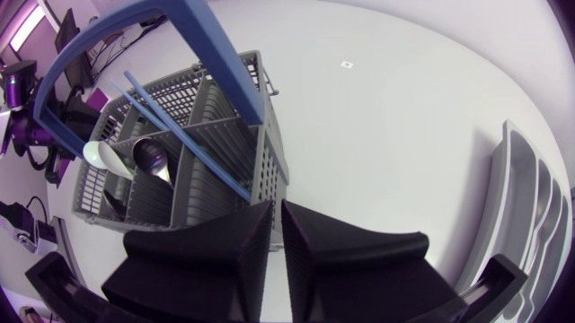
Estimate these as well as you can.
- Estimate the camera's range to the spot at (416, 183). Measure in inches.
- About 7.6 inches
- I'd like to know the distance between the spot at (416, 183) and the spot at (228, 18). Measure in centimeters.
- About 58.9 centimeters
